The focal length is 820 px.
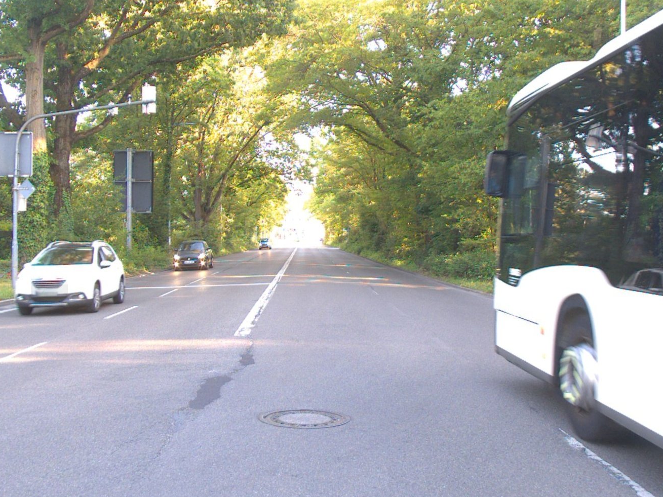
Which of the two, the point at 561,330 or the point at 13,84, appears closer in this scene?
the point at 561,330

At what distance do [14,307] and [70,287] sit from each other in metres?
3.20

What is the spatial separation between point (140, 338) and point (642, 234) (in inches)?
339

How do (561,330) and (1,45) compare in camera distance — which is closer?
(561,330)

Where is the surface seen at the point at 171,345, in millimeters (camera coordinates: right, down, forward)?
(-2307, 1333, 11788)

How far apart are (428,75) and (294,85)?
35.8ft

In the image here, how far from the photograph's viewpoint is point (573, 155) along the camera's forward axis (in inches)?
263

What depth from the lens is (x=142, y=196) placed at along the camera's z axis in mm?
41518

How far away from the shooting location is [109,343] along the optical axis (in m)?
12.3

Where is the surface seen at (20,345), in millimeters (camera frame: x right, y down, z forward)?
(-4644, 1388, 12174)

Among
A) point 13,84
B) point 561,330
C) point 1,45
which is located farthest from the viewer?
point 13,84

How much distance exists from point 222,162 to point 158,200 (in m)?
18.5

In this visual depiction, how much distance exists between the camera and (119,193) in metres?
36.6

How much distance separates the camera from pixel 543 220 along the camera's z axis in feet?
23.9

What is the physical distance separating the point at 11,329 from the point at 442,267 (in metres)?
20.9

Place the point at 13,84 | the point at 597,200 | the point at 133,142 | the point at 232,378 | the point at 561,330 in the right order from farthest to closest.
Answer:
the point at 133,142
the point at 13,84
the point at 232,378
the point at 561,330
the point at 597,200

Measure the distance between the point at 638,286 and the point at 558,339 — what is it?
5.24ft

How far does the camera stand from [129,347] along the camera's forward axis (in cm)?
1157

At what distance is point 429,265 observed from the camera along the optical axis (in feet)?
119

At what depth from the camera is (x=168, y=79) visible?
35388mm

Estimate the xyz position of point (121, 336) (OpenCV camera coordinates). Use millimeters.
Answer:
(-3341, 1337, 12981)

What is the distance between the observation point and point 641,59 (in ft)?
18.2

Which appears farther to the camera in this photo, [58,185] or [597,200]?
[58,185]
